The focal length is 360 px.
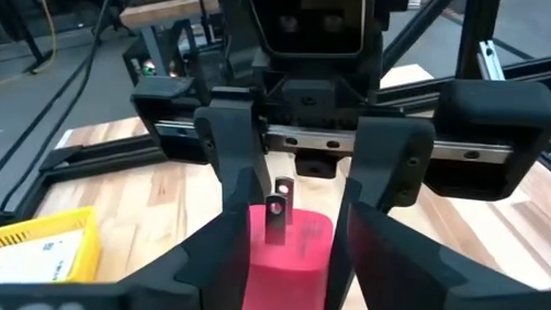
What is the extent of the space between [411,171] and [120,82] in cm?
346.1

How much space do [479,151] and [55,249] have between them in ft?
1.49

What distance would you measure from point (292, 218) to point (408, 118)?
0.205 feet

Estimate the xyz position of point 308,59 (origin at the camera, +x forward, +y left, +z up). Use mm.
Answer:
(163, -15, 44)

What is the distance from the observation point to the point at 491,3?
525 mm

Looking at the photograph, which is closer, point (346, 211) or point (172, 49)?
point (346, 211)

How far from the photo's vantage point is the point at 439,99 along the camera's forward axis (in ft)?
0.51

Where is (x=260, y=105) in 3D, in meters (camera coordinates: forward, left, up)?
(0.172, 0.007, 0.024)

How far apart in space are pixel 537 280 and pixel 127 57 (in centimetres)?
255.0

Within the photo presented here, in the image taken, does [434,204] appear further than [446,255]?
Yes

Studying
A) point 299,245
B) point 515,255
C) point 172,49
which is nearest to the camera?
point 299,245

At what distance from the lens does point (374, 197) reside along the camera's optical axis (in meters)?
0.14

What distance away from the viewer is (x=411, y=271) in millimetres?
69

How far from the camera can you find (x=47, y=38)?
424.5cm

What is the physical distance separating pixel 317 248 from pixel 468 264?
5.0cm

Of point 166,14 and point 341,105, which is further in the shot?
point 166,14

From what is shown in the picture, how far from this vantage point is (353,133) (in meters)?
0.17

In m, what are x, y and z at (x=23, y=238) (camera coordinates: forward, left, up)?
(0.437, 0.317, -0.105)

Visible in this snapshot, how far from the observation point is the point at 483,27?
547mm

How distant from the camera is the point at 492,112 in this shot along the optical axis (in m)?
0.14

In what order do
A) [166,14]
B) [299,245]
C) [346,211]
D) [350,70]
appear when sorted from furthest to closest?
1. [166,14]
2. [350,70]
3. [346,211]
4. [299,245]

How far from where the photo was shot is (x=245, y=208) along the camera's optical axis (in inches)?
3.93

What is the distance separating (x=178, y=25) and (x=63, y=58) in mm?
2229
